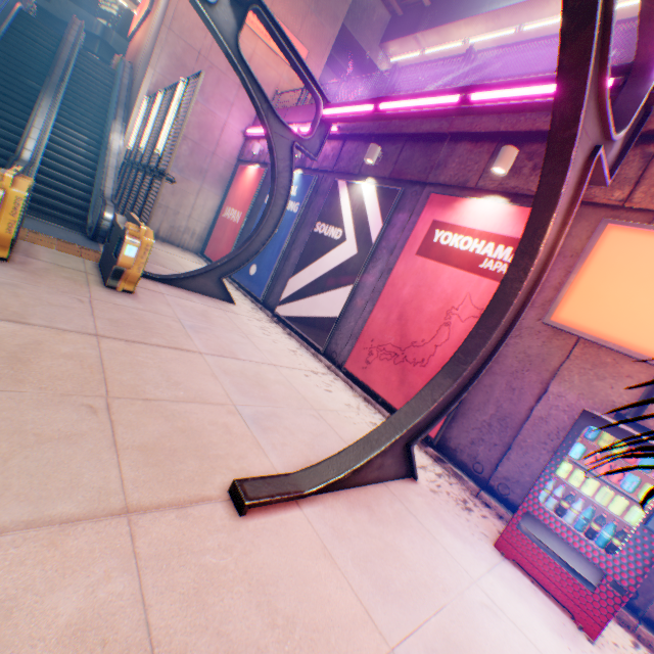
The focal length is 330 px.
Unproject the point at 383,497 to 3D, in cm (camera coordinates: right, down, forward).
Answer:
(70, 209, 401)

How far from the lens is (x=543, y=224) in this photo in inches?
156

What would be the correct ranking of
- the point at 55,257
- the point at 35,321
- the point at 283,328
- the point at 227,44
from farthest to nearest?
the point at 283,328, the point at 227,44, the point at 55,257, the point at 35,321

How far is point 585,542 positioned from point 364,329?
16.3 ft

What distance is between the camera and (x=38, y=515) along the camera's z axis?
209 cm

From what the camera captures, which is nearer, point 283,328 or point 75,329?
point 75,329

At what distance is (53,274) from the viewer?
5.80m

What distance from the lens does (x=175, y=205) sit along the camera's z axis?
14.6m

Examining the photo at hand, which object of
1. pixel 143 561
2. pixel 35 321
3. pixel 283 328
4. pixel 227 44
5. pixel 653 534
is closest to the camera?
pixel 143 561

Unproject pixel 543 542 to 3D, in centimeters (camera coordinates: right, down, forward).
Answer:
(250, 249, 378)

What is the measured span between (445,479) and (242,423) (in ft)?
11.1

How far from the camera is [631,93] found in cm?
405

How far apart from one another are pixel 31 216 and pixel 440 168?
10545mm

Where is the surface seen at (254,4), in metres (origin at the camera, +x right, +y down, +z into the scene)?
(-1.59, -7.11, 7.21)

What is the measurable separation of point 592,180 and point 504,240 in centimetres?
147

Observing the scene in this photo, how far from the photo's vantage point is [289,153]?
8992mm

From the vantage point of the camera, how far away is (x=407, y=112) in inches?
266

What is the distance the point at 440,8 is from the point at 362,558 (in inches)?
819

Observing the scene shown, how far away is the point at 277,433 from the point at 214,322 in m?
3.95

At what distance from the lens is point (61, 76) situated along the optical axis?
1140 centimetres

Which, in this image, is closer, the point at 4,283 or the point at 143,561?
the point at 143,561

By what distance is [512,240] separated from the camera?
18.5 ft

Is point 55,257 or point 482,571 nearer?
point 482,571
